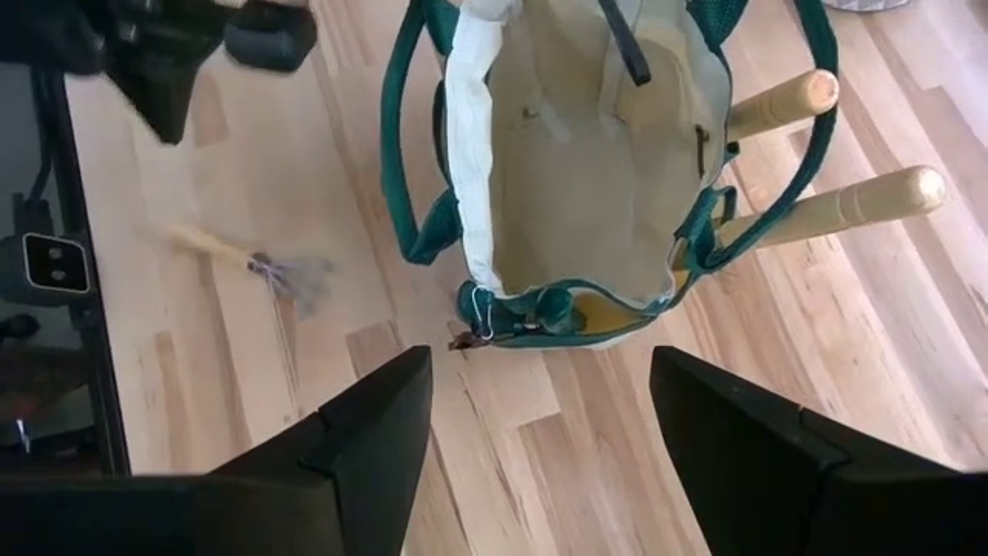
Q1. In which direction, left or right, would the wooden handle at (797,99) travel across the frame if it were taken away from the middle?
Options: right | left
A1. right

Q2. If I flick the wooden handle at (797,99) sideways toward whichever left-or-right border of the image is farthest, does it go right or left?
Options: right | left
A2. left

